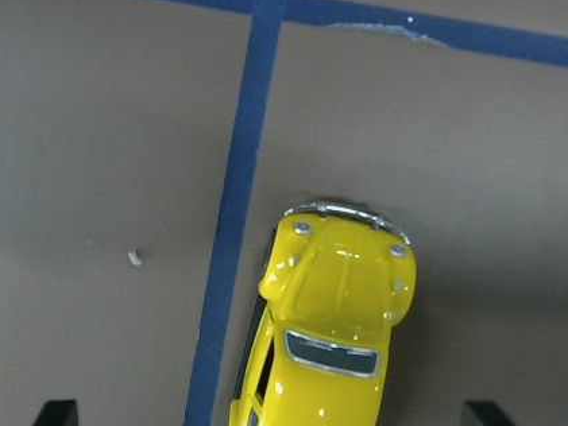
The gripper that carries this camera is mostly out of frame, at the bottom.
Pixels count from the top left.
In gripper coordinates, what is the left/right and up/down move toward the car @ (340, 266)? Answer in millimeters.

23 mm to the right; 34 mm up

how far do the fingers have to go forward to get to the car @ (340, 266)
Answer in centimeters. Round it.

2 cm

